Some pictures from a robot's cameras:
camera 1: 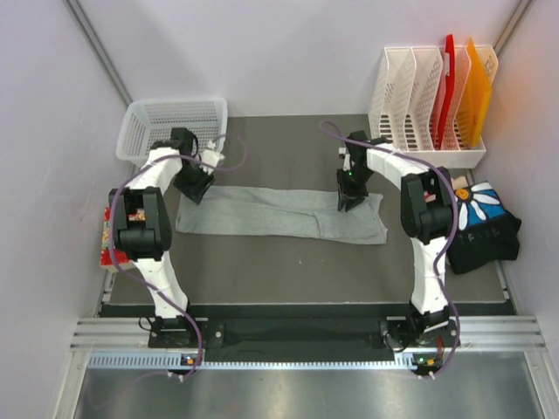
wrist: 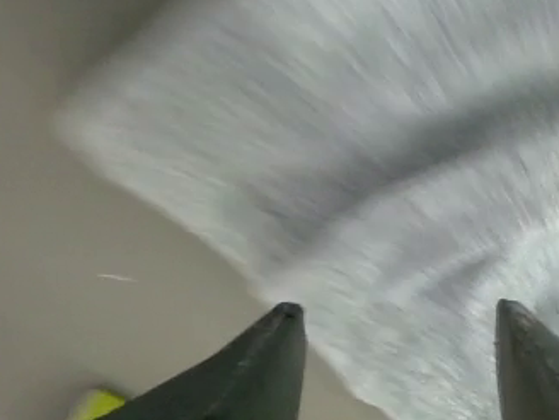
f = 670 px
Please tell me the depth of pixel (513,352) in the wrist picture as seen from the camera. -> 11.5 cm
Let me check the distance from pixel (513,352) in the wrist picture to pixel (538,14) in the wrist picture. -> 8.0 cm
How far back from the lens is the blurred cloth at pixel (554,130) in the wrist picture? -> 16.3 cm
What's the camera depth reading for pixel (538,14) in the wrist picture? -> 14.8 cm
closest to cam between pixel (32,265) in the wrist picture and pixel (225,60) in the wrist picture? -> Pixel (225,60) in the wrist picture
